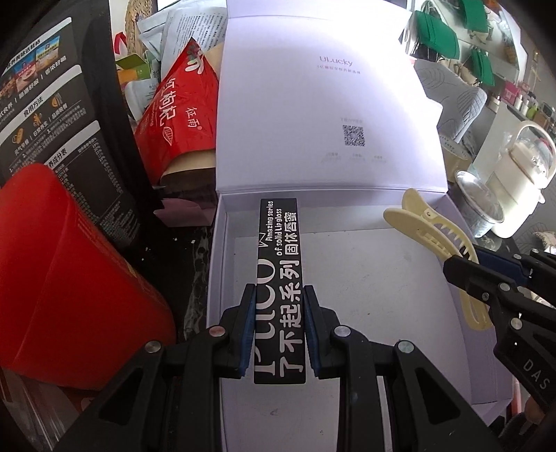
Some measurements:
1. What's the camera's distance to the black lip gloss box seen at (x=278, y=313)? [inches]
About 4.1 inches
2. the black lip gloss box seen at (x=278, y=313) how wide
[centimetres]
About 2.3 centimetres
